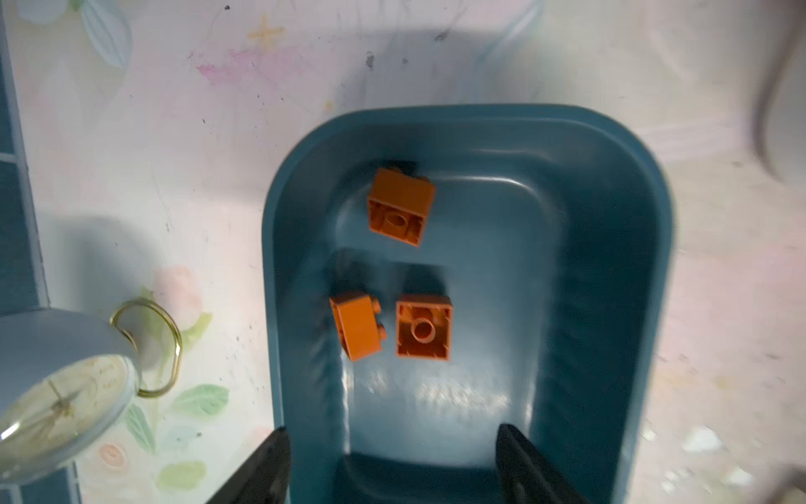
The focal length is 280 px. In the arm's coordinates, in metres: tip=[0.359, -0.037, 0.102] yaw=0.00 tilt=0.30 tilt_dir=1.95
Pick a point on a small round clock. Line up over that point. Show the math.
Small round clock: pixel (68, 358)
Going straight down, the gripper lands at: (403, 340)
Gap right in the picture ≈ -0.195 m
Gap up in the picture ≈ -0.007 m
Picture right, in the arm's axes = (cos(yaw), sin(yaw)) = (cos(0.00), sin(0.00)) = (1.000, 0.000)
Picture up, in the arm's axes = (-sin(yaw), cos(yaw)) = (0.000, 1.000)
Move = gap right * picture right + gap up * picture up = -0.195 * (1.000, 0.000) + (-0.007) * (0.000, 1.000) = (-0.195, -0.007) m
New position = tip + move = (0.359, -0.037) + (-0.195, -0.007) = (0.164, -0.044) m
Length of the move = sqrt((-0.195)^2 + (-0.007)^2) = 0.195 m
Already lined up (within 0.02 m)? 0.195 >= 0.02, so no
